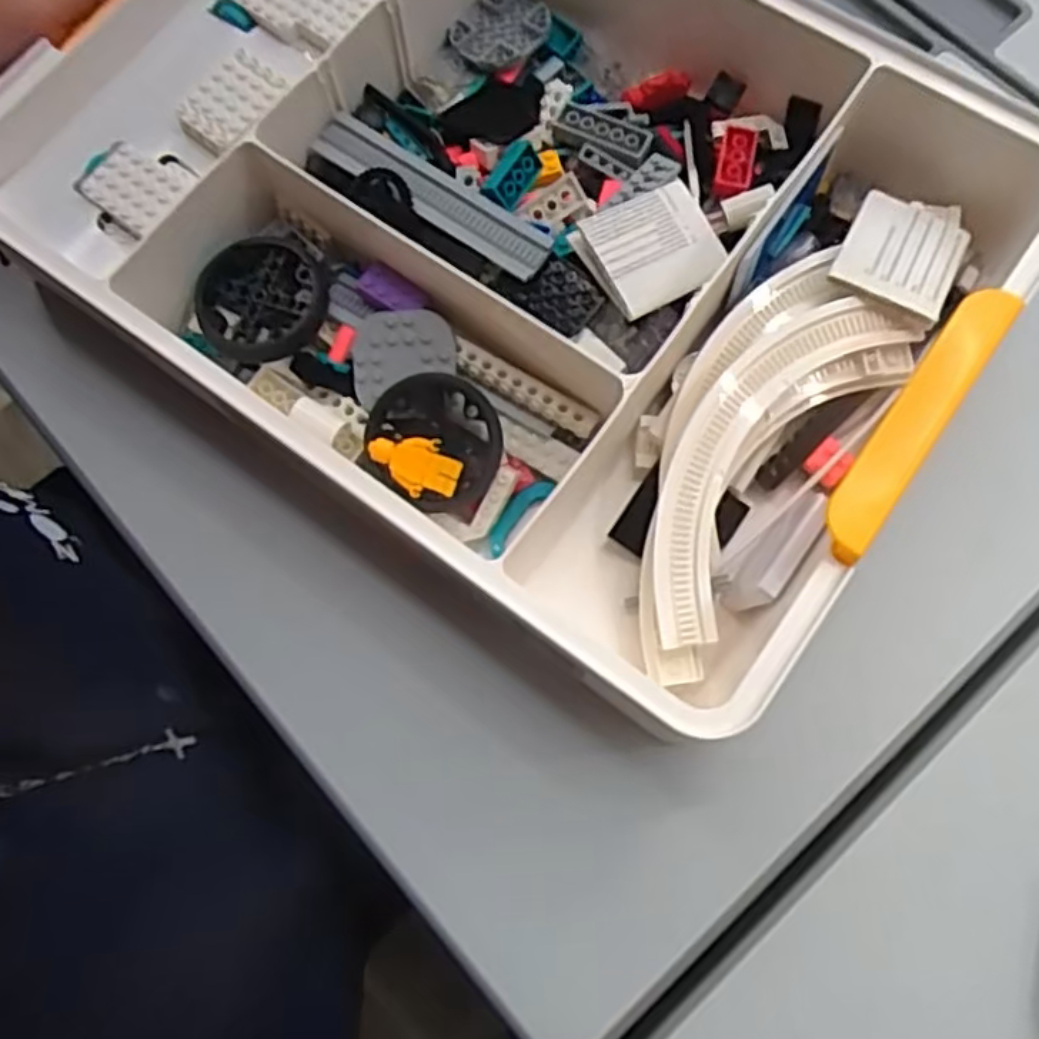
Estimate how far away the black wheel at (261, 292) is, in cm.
38.8
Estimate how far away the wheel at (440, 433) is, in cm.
37.1
